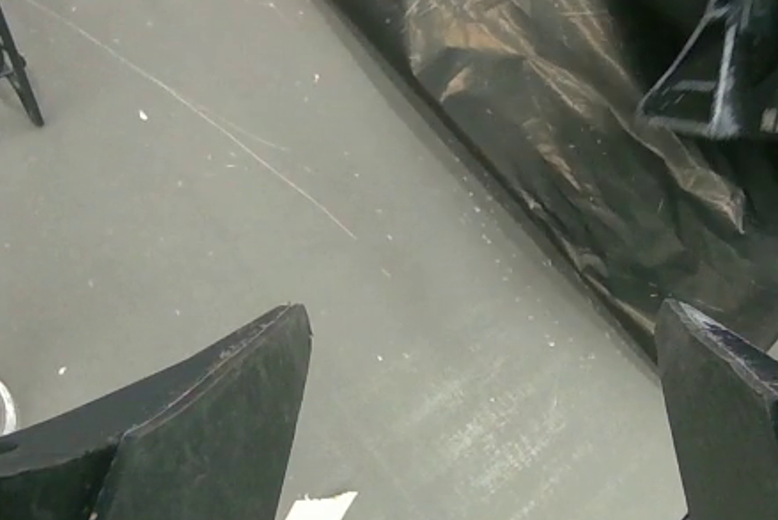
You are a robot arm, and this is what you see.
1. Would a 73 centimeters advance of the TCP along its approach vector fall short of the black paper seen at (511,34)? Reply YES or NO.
NO
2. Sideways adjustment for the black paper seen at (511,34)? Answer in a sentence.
The left/right displacement of the black paper seen at (511,34) relative to the tool tip is 2.0 centimeters right.
